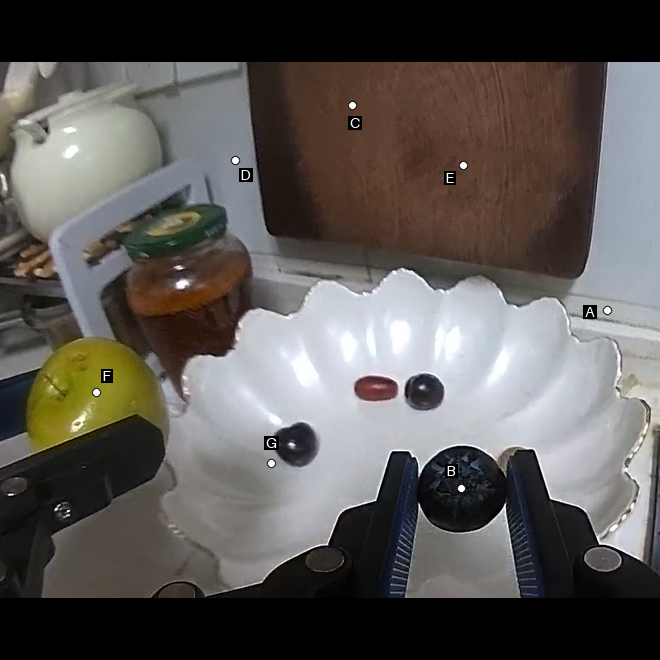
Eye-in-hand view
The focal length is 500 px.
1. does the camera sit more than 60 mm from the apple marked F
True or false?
true
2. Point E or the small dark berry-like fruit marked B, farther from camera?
point E
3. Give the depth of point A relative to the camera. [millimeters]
336 mm
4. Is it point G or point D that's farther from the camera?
point D
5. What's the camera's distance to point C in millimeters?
328 mm
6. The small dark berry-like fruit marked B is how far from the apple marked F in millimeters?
101 mm
